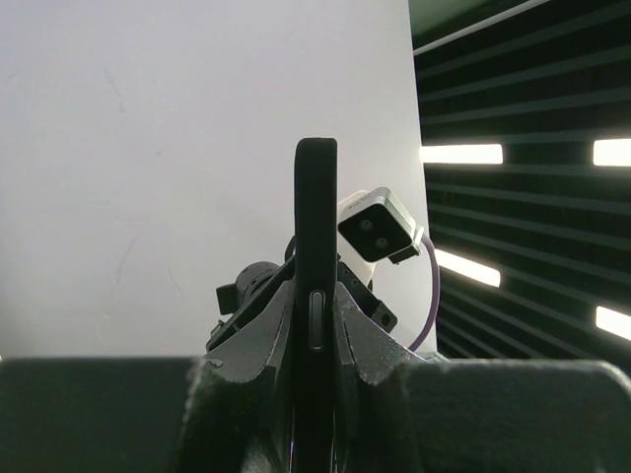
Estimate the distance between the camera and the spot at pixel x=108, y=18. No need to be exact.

67 cm.

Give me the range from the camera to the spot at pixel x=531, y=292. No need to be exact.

234 cm.

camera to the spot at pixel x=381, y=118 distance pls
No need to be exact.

86 cm.

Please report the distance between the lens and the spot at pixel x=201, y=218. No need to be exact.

78 cm.

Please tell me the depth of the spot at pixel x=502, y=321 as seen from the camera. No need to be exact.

257 cm.

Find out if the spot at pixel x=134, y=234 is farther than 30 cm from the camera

Yes.

